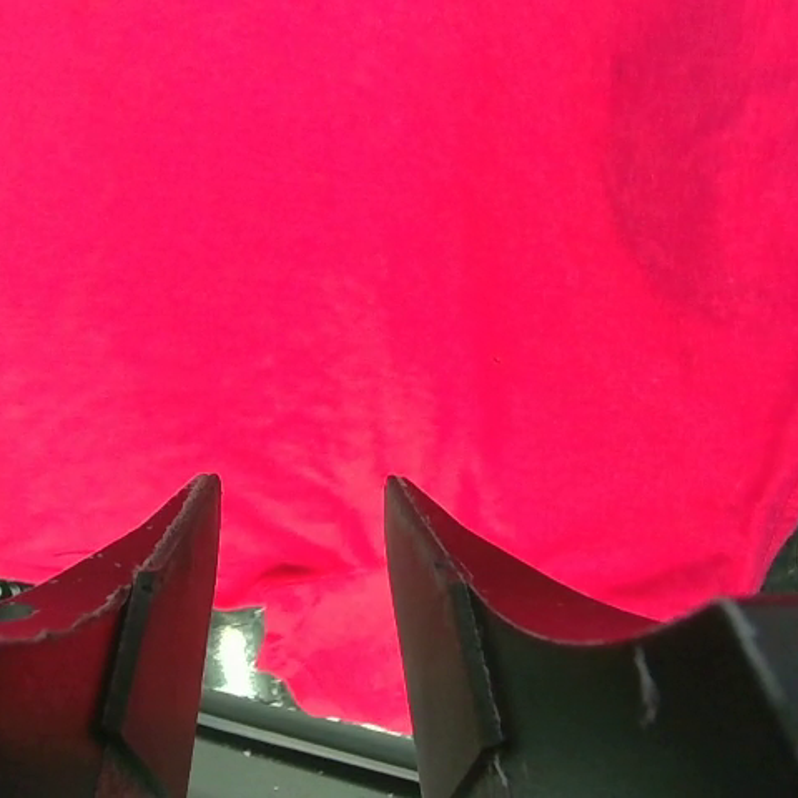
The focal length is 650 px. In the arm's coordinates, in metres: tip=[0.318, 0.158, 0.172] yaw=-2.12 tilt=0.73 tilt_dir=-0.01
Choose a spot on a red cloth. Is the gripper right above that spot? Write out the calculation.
Red cloth: at (487, 250)
Where the gripper would land: (455, 364)
Offset right in the image ≈ 0.012 m
Offset up in the image ≈ 0.049 m
Image right, in the arm's axes = (cos(yaw), sin(yaw)) = (cos(-2.12), sin(-2.12)) = (-0.522, -0.853)
Image up, in the arm's axes = (-sin(yaw), cos(yaw)) = (0.853, -0.522)
Move = offset right × image right + offset up × image up = 0.012 × (-0.522, -0.853) + 0.049 × (0.853, -0.522) = (0.036, -0.036) m
New position = tip + move = (0.318, 0.158) + (0.036, -0.036) = (0.354, 0.122) m
Length of the move = √(0.036² + (-0.036)²) = 0.051 m
Lined up (within 0.02 m)? 0.051 ≥ 0.02, so no
